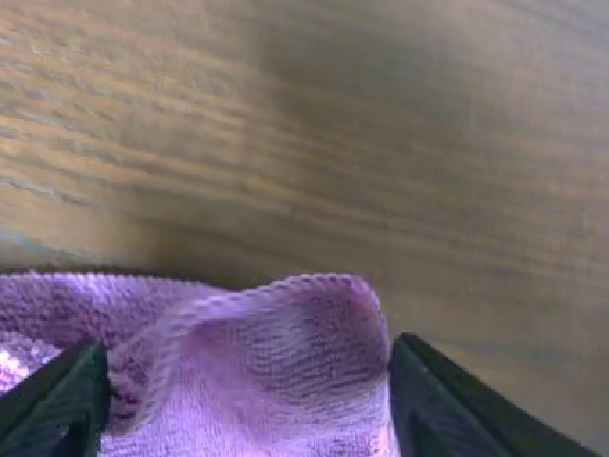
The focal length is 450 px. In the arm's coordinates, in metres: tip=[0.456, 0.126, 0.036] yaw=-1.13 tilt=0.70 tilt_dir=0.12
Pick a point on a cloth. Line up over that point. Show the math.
Cloth: at (249, 368)
Where the gripper would land: (222, 360)
Gap right in the image ≈ 0.007 m
Gap up in the image ≈ -0.002 m
Image right, in the arm's axes = (cos(yaw), sin(yaw)) = (cos(-1.13), sin(-1.13)) = (0.427, -0.904)
Image up, in the arm's axes = (-sin(yaw), cos(yaw)) = (0.904, 0.427)
Move = gap right × image right + gap up × image up = 0.007 × (0.427, -0.904) + (-0.002) × (0.904, 0.427) = (0.001, -0.007) m
New position = tip + move = (0.456, 0.126) + (0.001, -0.007) = (0.457, 0.119) m
Length of the move = √(0.001² + (-0.007)²) = 0.007 m
Lined up before the move (within 0.02 m)? 0.007 < 0.02, so yes
